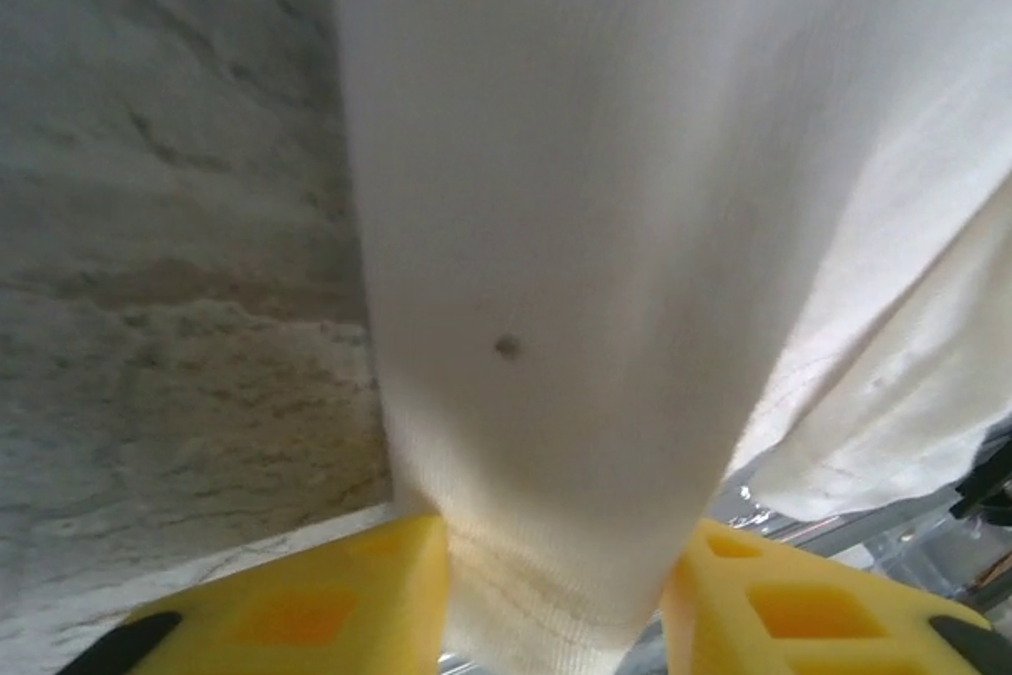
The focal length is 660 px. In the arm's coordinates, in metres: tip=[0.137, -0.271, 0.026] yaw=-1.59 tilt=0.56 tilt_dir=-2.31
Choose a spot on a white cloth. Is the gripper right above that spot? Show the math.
White cloth: at (695, 186)
Where the gripper would land: (551, 551)
Gap right in the picture: about 0.016 m
Gap up in the picture: about 0.055 m
Picture right, in the arm's axes = (cos(yaw), sin(yaw)) = (cos(-1.59), sin(-1.59)) = (-0.019, -1.000)
Picture up, in the arm's axes = (-sin(yaw), cos(yaw)) = (1.000, -0.019)
Move = gap right * picture right + gap up * picture up = 0.016 * (-0.019, -1.000) + 0.055 * (1.000, -0.019) = (0.055, -0.017) m
Target = tip + move = (0.137, -0.271) + (0.055, -0.017) = (0.192, -0.288) m
Distance to move = sqrt(0.055^2 + (-0.017)^2) = 0.058 m
Lined up (within 0.02 m)? 0.058 >= 0.02, so no
